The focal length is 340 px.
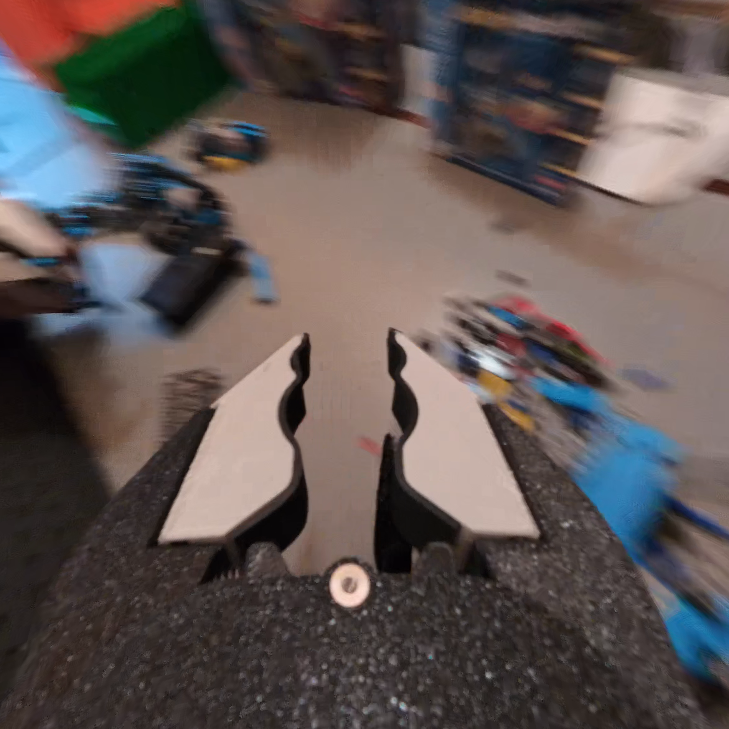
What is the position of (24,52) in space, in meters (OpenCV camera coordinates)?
(-0.701, -0.642, 0.680)

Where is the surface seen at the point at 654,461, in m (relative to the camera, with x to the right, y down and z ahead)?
(0.135, 0.045, 0.161)

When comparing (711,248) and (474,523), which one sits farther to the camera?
(711,248)

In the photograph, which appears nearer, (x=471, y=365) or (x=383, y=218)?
(x=471, y=365)

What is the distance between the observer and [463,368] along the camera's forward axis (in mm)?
244

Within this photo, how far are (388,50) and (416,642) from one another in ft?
1.758

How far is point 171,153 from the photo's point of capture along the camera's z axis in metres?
0.532

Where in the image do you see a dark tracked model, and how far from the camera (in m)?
[148, 212], 0.330 m

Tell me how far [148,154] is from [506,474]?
0.713 meters

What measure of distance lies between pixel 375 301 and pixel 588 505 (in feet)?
0.807

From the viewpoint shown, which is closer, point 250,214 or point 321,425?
point 321,425

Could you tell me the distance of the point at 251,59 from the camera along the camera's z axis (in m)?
0.522

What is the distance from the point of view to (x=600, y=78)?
248mm

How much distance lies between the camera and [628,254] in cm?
27.3

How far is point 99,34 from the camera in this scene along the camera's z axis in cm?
58.5

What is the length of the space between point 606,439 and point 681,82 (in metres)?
0.435

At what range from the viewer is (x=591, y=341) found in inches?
9.49

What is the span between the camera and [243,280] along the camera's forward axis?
0.345 m
